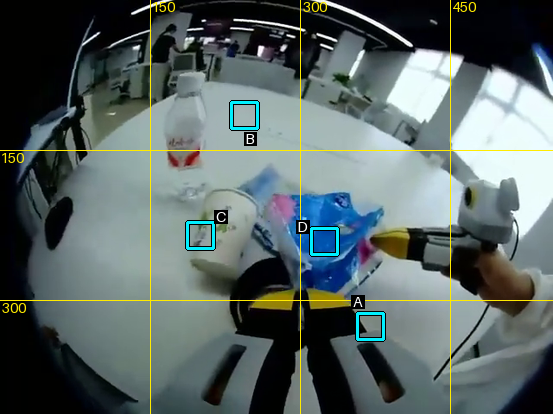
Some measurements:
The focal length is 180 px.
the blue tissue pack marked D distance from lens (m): 0.138
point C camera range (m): 0.163
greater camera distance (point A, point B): point B
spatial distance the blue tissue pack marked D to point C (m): 0.118
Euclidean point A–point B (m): 0.616
